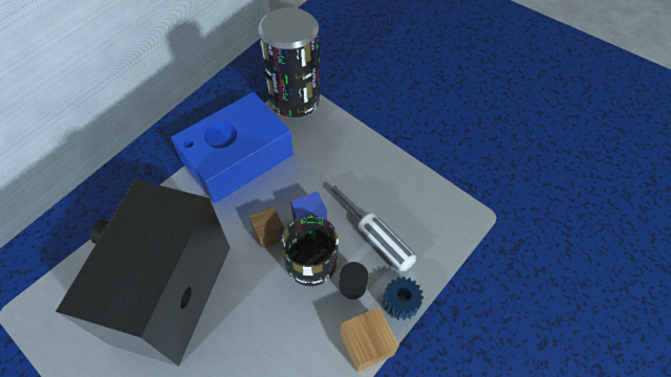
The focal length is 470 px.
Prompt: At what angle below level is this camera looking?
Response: ~58 degrees

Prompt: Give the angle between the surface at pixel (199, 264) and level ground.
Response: ~90 degrees

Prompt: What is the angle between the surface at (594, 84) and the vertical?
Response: ~90 degrees

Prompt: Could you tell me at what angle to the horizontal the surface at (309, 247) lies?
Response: ~0 degrees

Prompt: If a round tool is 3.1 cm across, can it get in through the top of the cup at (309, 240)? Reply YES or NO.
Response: YES

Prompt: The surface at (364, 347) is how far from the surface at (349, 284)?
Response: ~6.2 cm

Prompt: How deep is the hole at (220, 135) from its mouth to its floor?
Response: ~1.3 cm

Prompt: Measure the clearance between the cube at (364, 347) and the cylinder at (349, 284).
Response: ~2.5 cm

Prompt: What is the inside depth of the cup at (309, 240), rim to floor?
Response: ~4.7 cm

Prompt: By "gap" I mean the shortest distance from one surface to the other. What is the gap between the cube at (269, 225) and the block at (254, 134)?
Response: ~5.2 cm

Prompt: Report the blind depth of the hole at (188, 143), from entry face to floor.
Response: ~0.8 cm

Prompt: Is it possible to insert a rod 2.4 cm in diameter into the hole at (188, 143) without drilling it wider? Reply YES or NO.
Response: NO

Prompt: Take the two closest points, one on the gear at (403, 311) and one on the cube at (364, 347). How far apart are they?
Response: ~1.3 cm

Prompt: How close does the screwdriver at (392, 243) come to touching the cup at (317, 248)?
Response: ~3.4 cm

